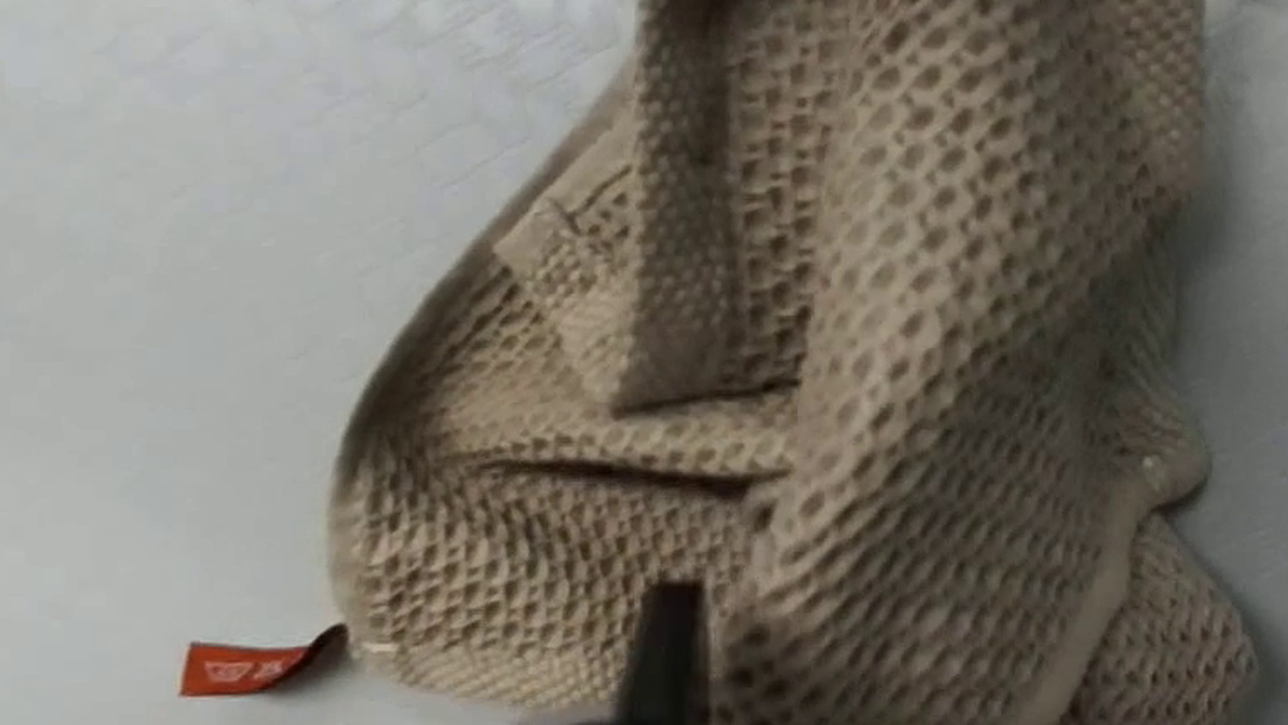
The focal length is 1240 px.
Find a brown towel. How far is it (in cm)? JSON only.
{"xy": [968, 379], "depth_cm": 17.2}
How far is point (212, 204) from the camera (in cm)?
26.1
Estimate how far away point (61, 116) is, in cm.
26.3
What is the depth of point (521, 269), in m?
0.23
